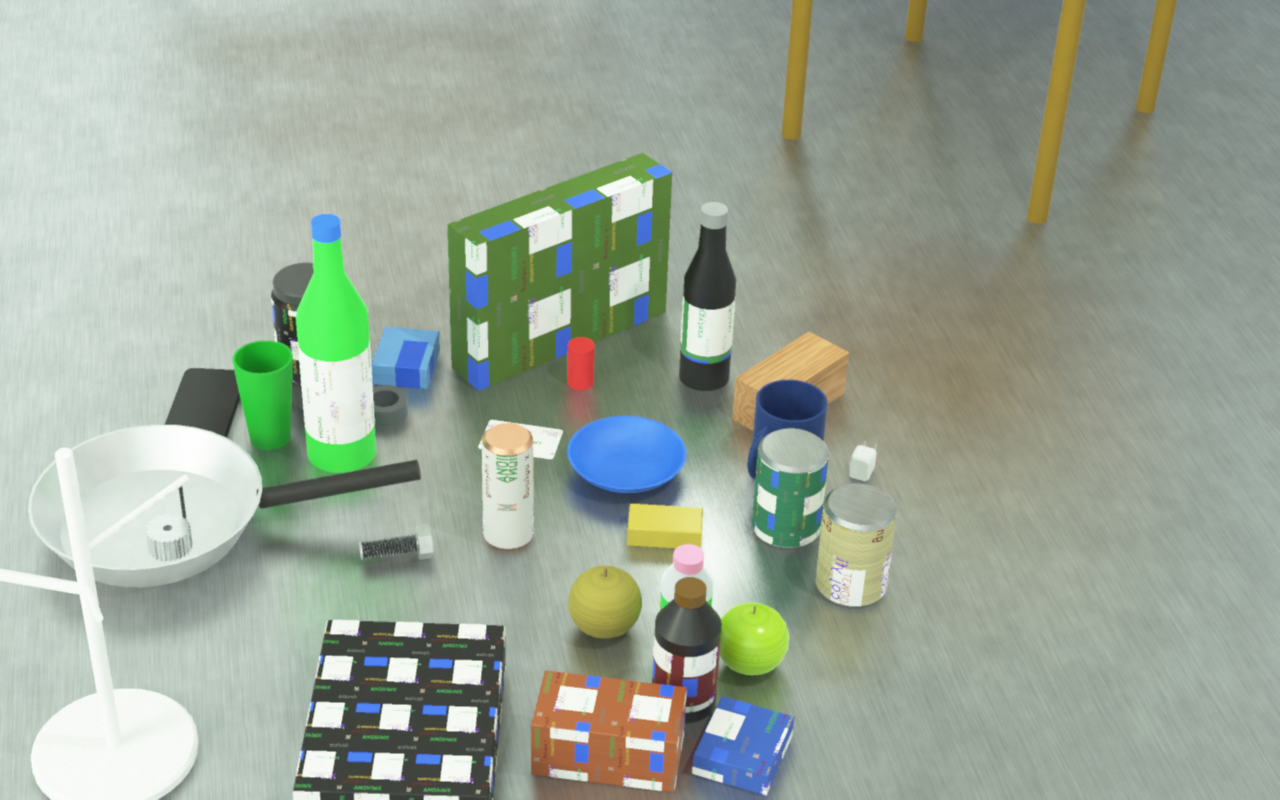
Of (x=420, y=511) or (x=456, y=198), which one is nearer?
(x=420, y=511)

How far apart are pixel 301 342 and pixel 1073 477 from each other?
0.87 m

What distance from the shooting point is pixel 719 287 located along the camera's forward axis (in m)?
2.31

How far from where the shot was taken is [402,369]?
7.754ft

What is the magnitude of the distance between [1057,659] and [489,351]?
2.428 ft

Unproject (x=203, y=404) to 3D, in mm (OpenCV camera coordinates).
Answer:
(-498, 5, 2327)

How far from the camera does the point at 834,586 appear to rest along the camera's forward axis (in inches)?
82.13

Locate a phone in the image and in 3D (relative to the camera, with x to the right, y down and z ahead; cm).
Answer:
(206, 400), at (-49.6, 0.1, 233.3)

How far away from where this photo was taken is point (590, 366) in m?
2.37

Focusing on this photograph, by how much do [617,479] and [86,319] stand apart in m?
0.71

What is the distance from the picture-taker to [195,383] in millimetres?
2359

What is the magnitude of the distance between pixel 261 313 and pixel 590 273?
0.42 metres

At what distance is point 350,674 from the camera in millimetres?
1918

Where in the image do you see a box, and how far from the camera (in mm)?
[405, 357], 2377 mm

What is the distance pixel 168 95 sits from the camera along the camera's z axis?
2.93 m

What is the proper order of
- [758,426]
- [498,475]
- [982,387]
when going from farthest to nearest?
[982,387], [758,426], [498,475]

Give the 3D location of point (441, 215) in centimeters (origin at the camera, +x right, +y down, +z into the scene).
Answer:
(-26.2, -24.3, 268.7)

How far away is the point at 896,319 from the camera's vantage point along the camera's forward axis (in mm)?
2525

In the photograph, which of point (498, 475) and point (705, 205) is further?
point (705, 205)
